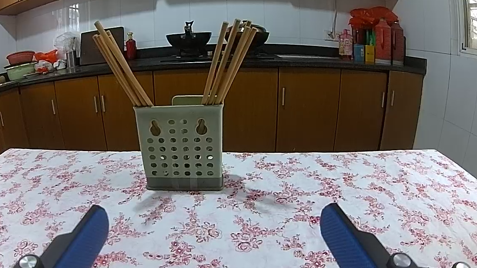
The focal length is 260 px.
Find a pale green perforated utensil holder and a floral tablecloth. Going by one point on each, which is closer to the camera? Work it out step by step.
Pale green perforated utensil holder: at (182, 152), depth ≈ 39.1 cm
Floral tablecloth: at (258, 261), depth ≈ 26.3 cm
Compare the depths: 26.3 < 39.1
Answer: floral tablecloth
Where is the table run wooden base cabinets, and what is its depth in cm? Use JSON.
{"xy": [308, 107], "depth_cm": 153.6}
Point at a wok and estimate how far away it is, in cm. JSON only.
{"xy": [188, 38], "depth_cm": 155.9}
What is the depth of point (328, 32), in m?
1.870
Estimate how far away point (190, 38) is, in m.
1.560
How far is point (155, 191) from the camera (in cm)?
41.2
